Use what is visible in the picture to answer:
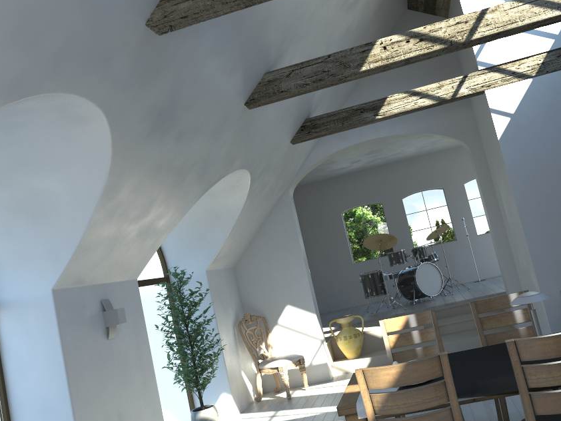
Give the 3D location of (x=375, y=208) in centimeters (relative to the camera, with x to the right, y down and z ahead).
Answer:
(216, -5, 1339)

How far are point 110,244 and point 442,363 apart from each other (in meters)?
2.83

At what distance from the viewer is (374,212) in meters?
13.4

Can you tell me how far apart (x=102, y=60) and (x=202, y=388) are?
4.41m

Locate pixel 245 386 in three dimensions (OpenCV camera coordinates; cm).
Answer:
(-46, 230, 782)

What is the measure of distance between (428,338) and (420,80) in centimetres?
444

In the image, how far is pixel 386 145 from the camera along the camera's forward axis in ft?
35.7

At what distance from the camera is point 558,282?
642cm

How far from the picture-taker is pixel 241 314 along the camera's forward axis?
27.5ft

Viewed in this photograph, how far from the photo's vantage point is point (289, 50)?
17.8 feet

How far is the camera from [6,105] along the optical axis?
2.83 m

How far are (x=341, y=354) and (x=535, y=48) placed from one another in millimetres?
4993

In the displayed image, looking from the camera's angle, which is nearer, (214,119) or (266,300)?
(214,119)

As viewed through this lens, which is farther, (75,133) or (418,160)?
(418,160)

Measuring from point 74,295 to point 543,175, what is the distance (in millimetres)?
5012

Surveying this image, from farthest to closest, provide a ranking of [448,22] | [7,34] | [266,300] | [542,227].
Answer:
1. [266,300]
2. [542,227]
3. [448,22]
4. [7,34]

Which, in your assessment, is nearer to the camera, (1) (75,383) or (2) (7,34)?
(2) (7,34)

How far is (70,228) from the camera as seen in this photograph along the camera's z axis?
4.23m

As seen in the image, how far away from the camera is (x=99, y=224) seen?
433 cm

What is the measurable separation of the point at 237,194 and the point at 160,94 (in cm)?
311

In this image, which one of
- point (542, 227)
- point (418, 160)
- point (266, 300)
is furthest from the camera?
point (418, 160)

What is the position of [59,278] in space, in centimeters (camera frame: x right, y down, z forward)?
(-159, 49, 431)

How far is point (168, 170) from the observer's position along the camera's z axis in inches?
187
